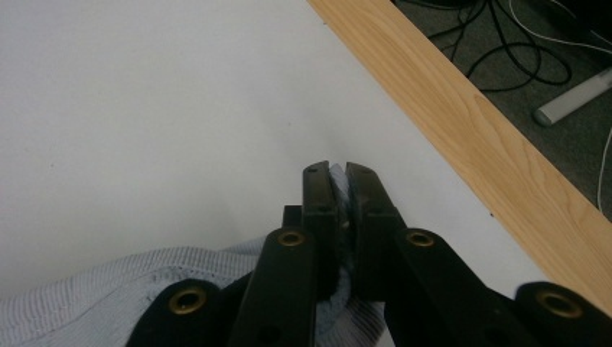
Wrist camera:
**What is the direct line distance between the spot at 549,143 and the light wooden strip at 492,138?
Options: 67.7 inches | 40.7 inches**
40.7 inches

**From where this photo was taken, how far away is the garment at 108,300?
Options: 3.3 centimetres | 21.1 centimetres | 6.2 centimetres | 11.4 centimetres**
11.4 centimetres

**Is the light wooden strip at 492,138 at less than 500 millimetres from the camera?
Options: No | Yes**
Yes

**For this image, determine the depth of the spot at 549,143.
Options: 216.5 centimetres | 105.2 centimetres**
105.2 centimetres

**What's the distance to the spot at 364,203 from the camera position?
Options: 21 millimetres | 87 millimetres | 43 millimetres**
87 millimetres

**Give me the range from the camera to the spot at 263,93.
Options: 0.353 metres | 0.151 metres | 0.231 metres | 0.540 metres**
0.231 metres

